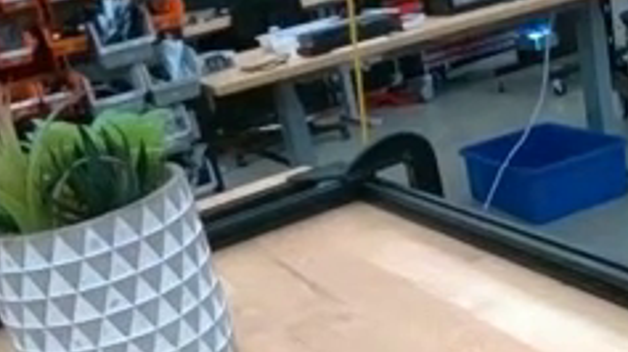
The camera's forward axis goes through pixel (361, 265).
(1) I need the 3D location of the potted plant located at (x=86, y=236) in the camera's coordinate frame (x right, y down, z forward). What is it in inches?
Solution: (-5.8, -0.6, 17.9)
